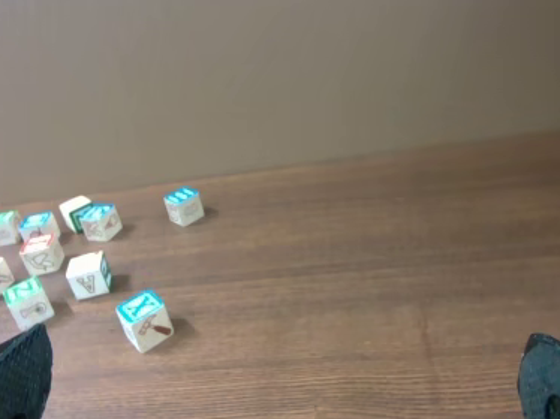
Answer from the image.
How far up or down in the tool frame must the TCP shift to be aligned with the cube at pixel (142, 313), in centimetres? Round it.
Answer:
17 cm down
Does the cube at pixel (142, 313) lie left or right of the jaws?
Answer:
left
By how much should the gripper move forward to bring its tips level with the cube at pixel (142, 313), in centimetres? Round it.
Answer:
21 cm
